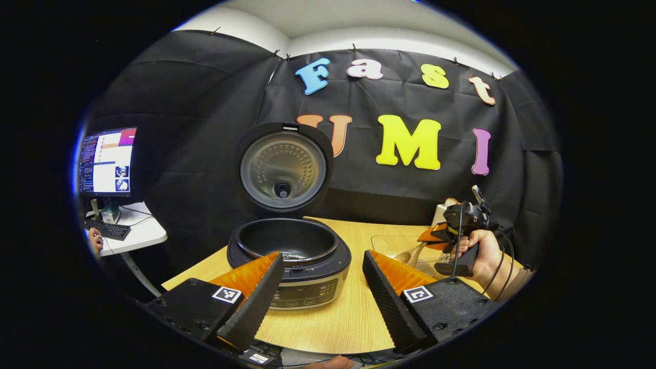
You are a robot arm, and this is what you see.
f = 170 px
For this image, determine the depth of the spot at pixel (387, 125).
about 70.8 centimeters
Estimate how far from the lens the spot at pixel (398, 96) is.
about 67.1 centimeters
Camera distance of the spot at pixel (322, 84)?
about 82.2 centimeters
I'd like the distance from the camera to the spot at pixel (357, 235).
about 61.8 centimeters
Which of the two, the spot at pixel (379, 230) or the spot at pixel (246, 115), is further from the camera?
the spot at pixel (246, 115)
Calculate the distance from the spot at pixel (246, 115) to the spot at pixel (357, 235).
about 97.1 centimeters
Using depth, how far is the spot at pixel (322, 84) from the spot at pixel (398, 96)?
about 46.8 centimeters
